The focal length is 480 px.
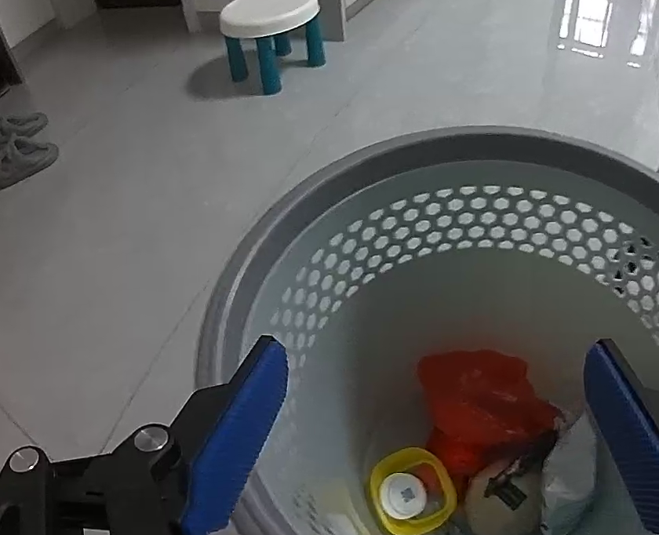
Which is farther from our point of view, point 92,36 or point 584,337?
point 92,36

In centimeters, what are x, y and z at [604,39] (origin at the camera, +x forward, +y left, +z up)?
(123.0, -85.9, 73.3)

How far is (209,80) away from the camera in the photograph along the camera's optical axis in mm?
1277

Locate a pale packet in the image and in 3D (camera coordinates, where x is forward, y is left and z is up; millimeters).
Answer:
(566, 478), at (293, -161, -159)

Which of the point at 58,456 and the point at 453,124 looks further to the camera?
the point at 453,124

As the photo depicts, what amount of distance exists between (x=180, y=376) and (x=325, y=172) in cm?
57.8

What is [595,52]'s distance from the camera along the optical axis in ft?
3.896

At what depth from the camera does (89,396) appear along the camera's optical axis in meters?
0.722

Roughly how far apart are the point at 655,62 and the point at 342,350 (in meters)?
1.450

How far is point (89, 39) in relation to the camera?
1.715 m

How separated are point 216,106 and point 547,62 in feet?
3.022

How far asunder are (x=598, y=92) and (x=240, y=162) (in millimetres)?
924

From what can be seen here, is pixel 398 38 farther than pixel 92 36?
No

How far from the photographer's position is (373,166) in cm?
25.7

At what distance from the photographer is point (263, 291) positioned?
0.233m

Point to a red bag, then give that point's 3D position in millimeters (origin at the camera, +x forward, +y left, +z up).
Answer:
(476, 392), at (349, -109, -98)

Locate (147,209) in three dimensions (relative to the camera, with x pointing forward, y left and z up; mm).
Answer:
(972, 394, 112)

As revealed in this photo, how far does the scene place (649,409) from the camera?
0.074m

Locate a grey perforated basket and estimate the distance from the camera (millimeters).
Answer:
[492, 157], 263 millimeters

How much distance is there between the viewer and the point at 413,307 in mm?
340

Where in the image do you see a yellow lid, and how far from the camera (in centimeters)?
(411,492), 36.3 centimeters
